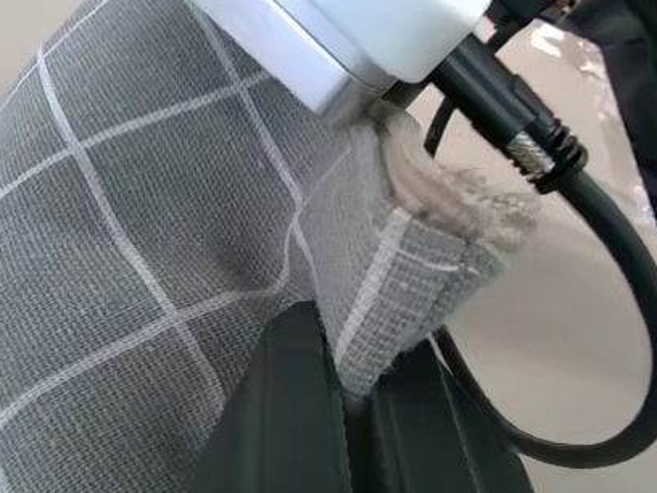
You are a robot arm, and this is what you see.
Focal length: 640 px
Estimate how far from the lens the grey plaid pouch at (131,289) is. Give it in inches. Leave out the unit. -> 4.0
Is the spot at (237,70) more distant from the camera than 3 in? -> Yep
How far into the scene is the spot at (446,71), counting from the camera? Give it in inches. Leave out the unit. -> 3.7
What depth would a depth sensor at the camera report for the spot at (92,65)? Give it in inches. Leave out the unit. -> 4.7
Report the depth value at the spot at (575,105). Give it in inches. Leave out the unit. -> 18.2
